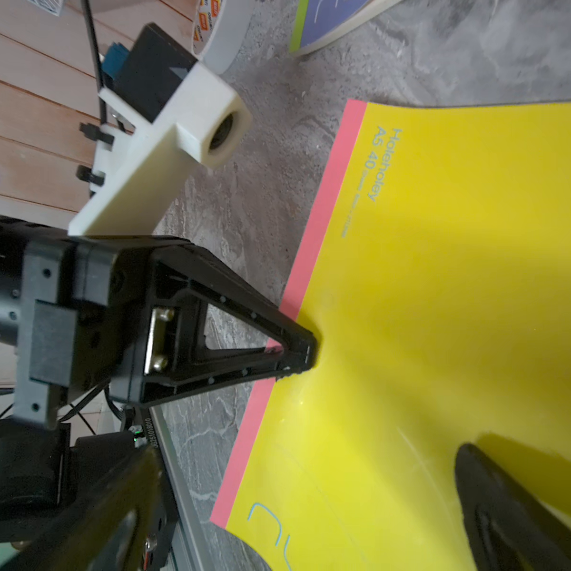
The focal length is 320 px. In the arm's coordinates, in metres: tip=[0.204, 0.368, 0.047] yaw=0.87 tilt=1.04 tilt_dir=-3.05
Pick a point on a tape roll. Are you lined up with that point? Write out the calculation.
Tape roll: at (213, 36)
Going straight down, the gripper lands at: (386, 442)
Offset right in the picture ≈ -0.149 m
Offset up in the picture ≈ 0.270 m
Picture right, in the arm's axes = (cos(yaw), sin(yaw)) = (cos(0.87), sin(0.87)) = (0.645, 0.764)
Picture up, in the arm's axes = (-sin(yaw), cos(yaw)) = (-0.764, 0.645)
Move = offset right × picture right + offset up × picture up = -0.149 × (0.645, 0.764) + 0.270 × (-0.764, 0.645) = (-0.302, 0.060) m
Goal = tip + move = (0.204, 0.368) + (-0.302, 0.060) = (-0.098, 0.428) m
Length of the move = √((-0.302)² + 0.060²) = 0.308 m
Lined up (within 0.02 m)? 0.308 ≥ 0.02, so no
